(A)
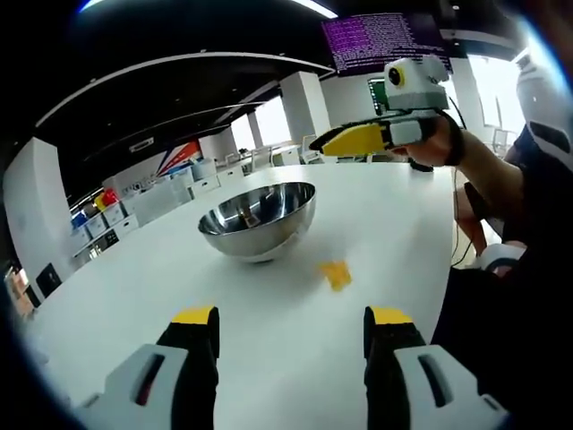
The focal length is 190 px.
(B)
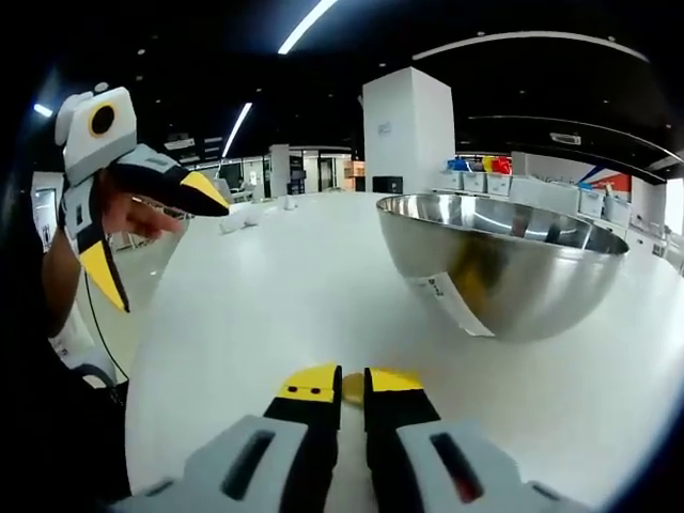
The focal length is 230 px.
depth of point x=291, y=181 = 6077 mm
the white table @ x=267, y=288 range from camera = 234 mm
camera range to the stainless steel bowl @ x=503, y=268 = 70 mm
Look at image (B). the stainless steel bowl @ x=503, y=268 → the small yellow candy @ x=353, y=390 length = 97 mm
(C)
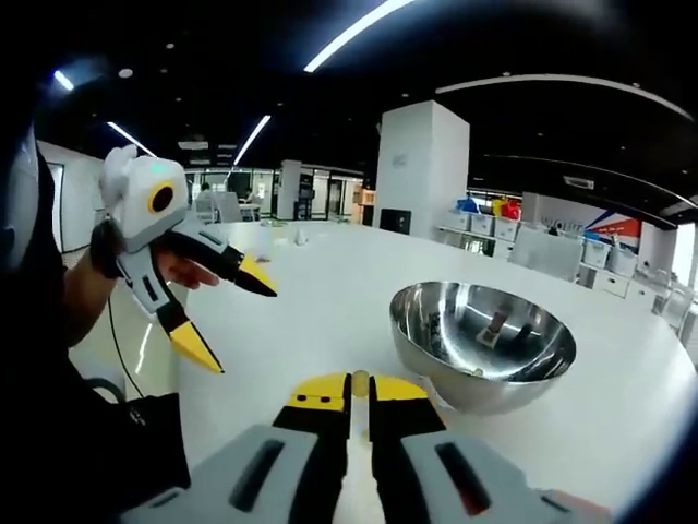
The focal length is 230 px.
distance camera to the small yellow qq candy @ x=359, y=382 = 107 mm
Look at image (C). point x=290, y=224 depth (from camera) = 1533 mm
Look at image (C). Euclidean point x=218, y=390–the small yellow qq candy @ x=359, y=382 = 174 mm
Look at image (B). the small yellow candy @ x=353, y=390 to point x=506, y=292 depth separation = 34 mm
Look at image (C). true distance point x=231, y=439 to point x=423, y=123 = 3462 mm
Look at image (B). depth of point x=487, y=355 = 125 mm
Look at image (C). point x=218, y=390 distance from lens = 176 mm
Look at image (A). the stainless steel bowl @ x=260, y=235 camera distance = 226 mm
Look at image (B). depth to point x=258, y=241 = 423 mm
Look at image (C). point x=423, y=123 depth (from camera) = 2702 mm
